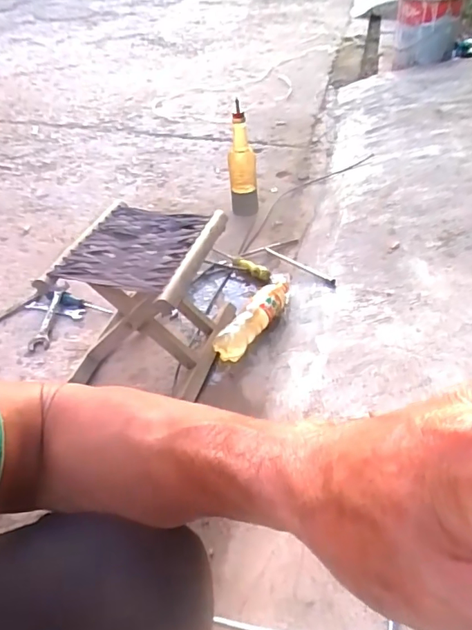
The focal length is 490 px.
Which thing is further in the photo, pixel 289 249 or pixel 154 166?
pixel 154 166

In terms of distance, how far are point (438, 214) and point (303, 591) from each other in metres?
0.905

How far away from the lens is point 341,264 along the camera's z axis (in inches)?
44.54

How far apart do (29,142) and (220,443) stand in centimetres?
219.0

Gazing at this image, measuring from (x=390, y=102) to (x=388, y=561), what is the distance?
2057 millimetres

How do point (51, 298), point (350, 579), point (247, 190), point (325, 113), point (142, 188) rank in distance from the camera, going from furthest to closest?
point (325, 113), point (142, 188), point (247, 190), point (51, 298), point (350, 579)

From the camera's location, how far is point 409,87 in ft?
6.493

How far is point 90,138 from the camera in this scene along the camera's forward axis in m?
2.103

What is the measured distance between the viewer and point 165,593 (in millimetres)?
320

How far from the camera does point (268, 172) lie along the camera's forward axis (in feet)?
5.684

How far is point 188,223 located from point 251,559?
56.4 centimetres

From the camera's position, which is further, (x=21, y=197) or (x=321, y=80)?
(x=321, y=80)

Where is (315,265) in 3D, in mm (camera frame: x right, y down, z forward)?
(190, -118, 1168)

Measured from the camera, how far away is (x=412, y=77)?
2069mm

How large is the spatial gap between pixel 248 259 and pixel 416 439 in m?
1.086

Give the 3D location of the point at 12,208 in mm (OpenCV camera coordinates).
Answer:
(-709, -336, 1588)

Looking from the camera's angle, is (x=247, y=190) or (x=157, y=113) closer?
(x=247, y=190)

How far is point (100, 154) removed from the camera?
193.8cm

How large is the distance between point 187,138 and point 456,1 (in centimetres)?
129.8

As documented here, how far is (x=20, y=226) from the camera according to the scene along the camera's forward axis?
58.55 inches

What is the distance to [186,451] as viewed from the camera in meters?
0.247

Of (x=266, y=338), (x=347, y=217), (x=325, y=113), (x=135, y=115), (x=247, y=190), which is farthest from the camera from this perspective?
(x=135, y=115)

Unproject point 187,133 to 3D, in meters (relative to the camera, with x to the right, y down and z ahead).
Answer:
(-0.199, -0.749, 2.056)
